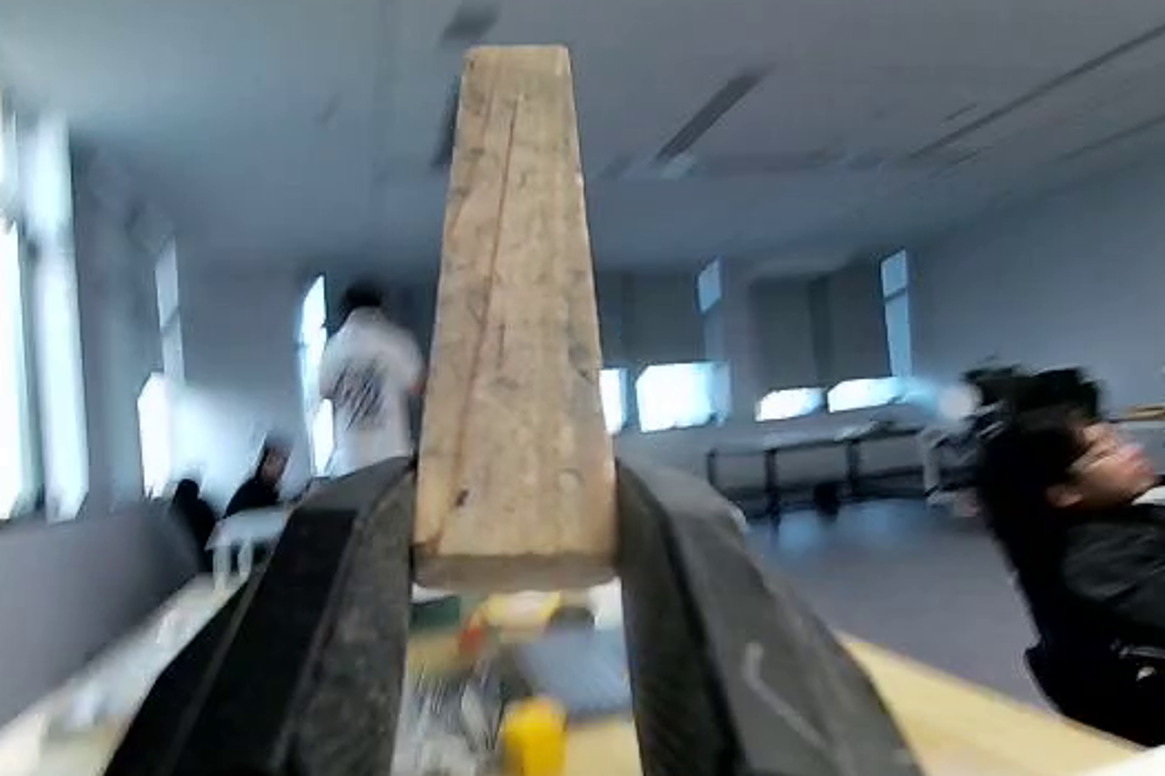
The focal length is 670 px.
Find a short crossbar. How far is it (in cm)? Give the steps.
Pixel: (515, 271)
Edges: (436, 319), (598, 319)
Size in the image = 598 − 436 = 162 px
Actual size ≈ 2.8 cm
Distance from the camera = focal length × actual size ÷ size in the image = 670 × 2.8 ÷ 162 = 11.6 cm
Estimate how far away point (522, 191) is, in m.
0.13
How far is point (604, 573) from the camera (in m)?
0.09
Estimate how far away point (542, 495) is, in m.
0.10
